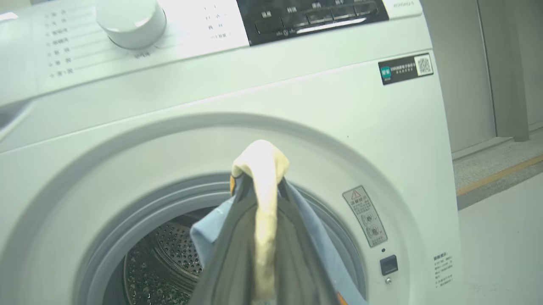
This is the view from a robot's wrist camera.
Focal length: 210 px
Operator: What is the distance between the camera and the spot at (353, 51)? I need it in centimetres. Digits only.
Robot: 21.0
Operator: Could you estimate how far the spot at (443, 196) is from the camera? I need it in centimetres. Digits only.
Robot: 24.1
Operator: If you measured straight from the spot at (443, 196) to the spot at (198, 94) with a ruler, what would you get? I need it in centimetres. Digits only.
Robot: 29.3
Operator: Estimate the camera's range to the spot at (365, 281). I need it in centimetres. Digits only.
Robot: 25.2
Operator: The spot at (435, 276) is how far from the camera? I need it in centimetres. Digits only.
Robot: 24.9
Operator: what is distance of the spot at (408, 203) to the camera
I need it in centimetres. Digits only.
Robot: 23.1
Operator: depth from camera for the spot at (198, 94)
I need it in centimetres. Digits only.
Robot: 18.7
